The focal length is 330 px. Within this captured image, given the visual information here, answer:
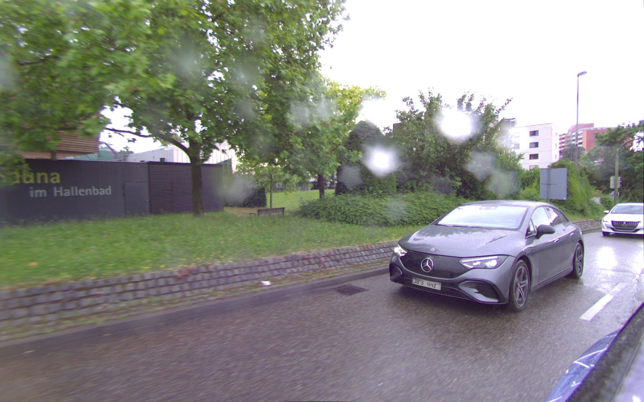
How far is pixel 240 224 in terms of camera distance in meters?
8.16

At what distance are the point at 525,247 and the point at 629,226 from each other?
543 inches

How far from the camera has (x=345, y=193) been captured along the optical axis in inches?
427

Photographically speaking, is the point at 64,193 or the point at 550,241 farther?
the point at 64,193

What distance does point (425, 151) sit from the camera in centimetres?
1233

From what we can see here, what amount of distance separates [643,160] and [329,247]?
42.4m

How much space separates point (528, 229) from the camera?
16.5 feet

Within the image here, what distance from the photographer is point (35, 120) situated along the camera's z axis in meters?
7.82

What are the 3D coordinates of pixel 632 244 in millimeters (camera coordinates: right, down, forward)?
(10734, 1539, 11371)

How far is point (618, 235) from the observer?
46.8ft

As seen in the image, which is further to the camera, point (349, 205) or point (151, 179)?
point (151, 179)

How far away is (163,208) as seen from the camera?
68.8 ft

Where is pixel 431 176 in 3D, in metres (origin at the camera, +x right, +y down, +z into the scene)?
(4.78, -0.86, 14.01)

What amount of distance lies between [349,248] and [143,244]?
3913 mm

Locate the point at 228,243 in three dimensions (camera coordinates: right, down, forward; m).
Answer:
(-1.63, 0.81, 6.12)

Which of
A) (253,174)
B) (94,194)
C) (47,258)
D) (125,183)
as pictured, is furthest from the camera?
(253,174)

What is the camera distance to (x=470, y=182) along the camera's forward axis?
14.7 metres

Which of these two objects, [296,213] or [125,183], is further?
[125,183]

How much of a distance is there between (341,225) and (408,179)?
5.54 meters

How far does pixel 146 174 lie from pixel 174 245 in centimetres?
1651

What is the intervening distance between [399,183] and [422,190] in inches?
61.3

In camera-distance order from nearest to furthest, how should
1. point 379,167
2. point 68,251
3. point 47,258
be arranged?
point 47,258, point 68,251, point 379,167

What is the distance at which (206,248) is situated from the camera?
18.7 feet
